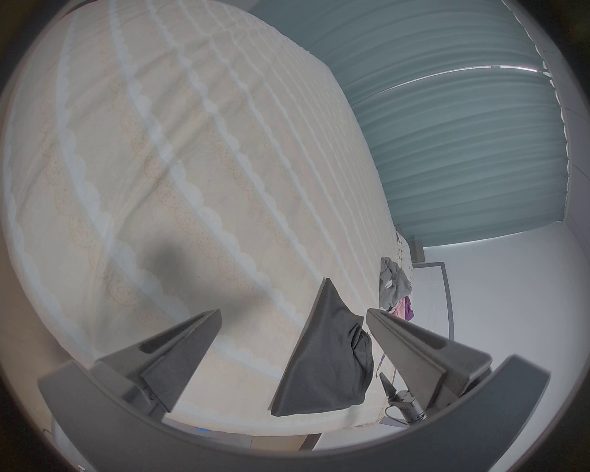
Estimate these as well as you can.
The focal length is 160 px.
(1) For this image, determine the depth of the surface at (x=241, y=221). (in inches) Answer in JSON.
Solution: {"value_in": 7}
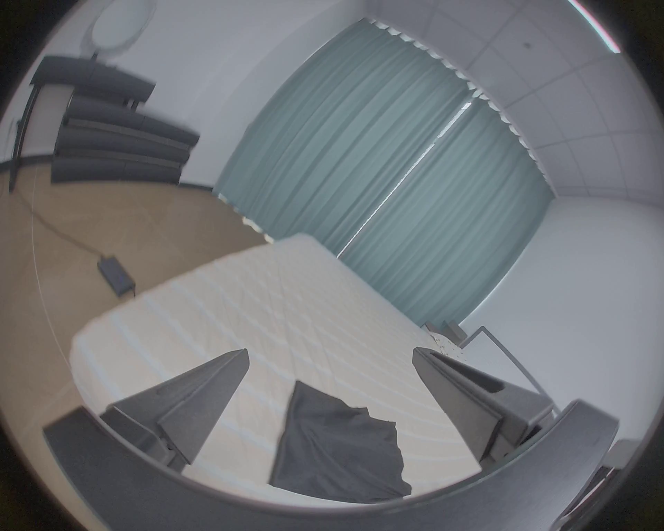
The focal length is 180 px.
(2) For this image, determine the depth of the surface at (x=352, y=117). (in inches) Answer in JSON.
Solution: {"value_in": 56}
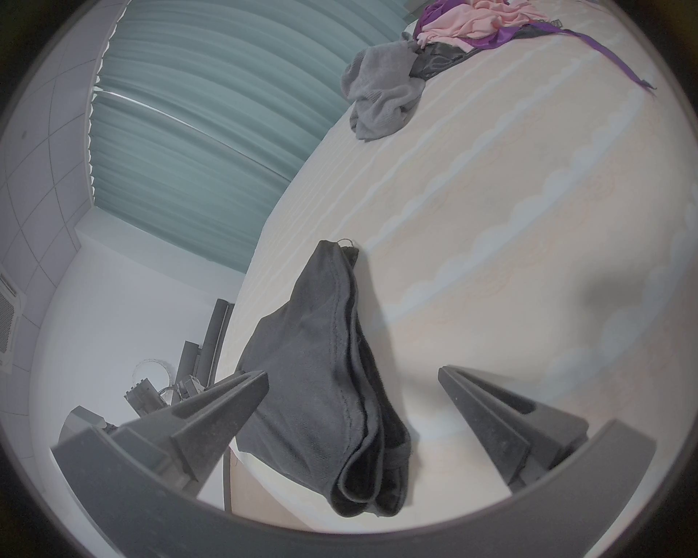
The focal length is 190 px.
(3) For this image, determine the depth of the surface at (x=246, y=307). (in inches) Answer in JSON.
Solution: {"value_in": 24}
